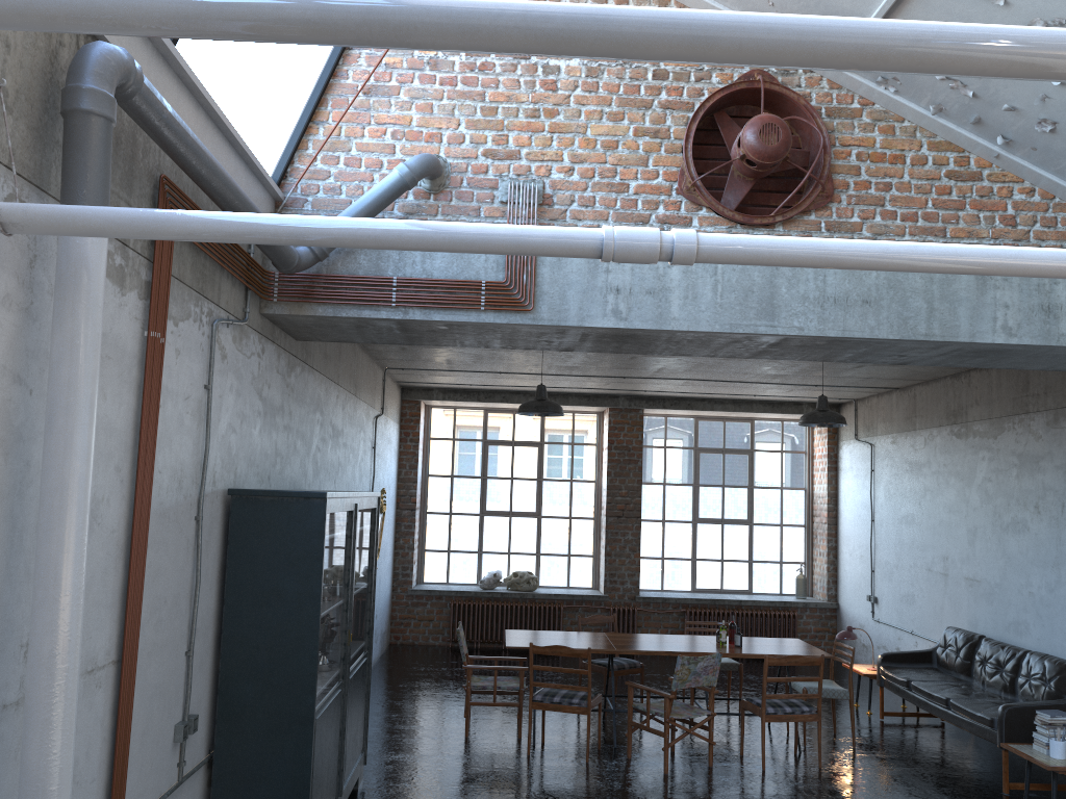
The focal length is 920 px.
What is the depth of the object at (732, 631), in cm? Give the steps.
Edges: (733, 617), (734, 645)
Real size ≈ 27.8 cm
Apparent size = √((734 − 733)² + (645 − 617)²) = 28 px
Distance from the camera = focal length × real size / apparent size = 920 × 27.8 / 28 = 913.4 cm
